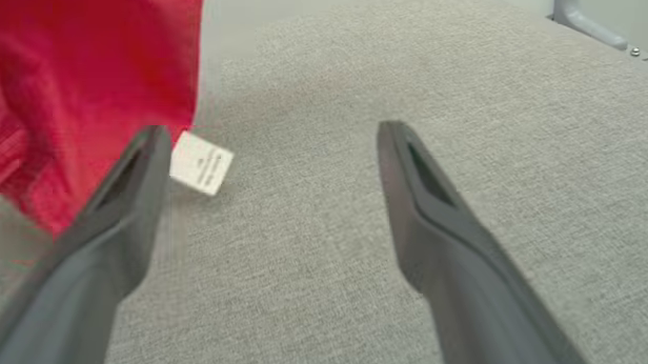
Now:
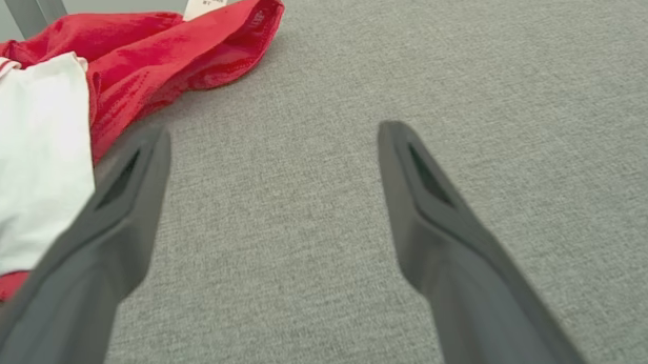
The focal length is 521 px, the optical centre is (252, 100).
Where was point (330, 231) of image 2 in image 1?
[257, 226]
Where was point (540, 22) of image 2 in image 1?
[432, 52]
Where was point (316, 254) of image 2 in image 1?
[245, 243]
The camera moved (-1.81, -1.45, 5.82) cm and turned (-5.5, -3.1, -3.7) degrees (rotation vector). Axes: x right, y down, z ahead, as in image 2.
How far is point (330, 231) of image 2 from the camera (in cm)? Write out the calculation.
Match in image 1: (257, 226)
Lens distortion: small
Without the rotation = (257, 226) rotated by (5.5, 3.1, 3.7) degrees = (278, 175)
Disparity in y = 175 - 231 = -56 px
Pixels from centre = 175 - 100 = 75 px
Depth = (focal length * move down - pixels from centre * move ahead) / disparity = (521 * (-1.45) - 75 * 5.82) / (-56) = (-755.45 - 436.5) / (-56) = -1191.95 / (-56) = 21.3 cm
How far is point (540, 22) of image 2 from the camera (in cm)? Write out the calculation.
Match in image 1: (432, 52)
Lens distortion: small
Without the rotation = (432, 52) rotated by (5.5, 3.1, 3.7) degrees = (471, 13)
Disparity in x = 471 - 540 = -69 px
Pixels from centre = 471 - 252 = 219 px
Depth = (focal length * move right - pixels from centre * move ahead) / disparity = (521 * (-1.81) - 219 * 5.82) / (-69) = (-943.01 - 1274.58) / (-69) = -2217.59 / (-69) = 32.1 cm
